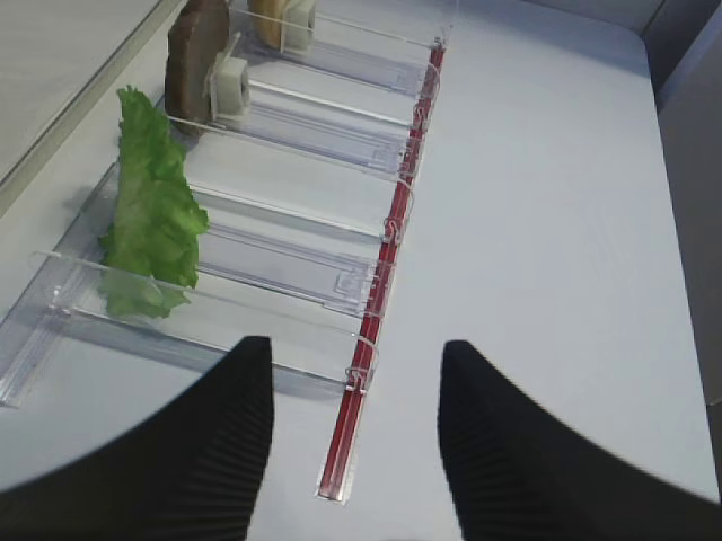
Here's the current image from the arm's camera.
left-right and up-down from the tool axis to the red strip at (x=352, y=402) ... left 0.5 cm, down 11.3 cm
the lettuce leaf at (x=151, y=239) horizontal side vs hand ... left
tool tip to the lettuce leaf at (x=151, y=239) along axis ... 14.9 cm
end effector approach distance the red strip at (x=352, y=402) ... 13.8 cm
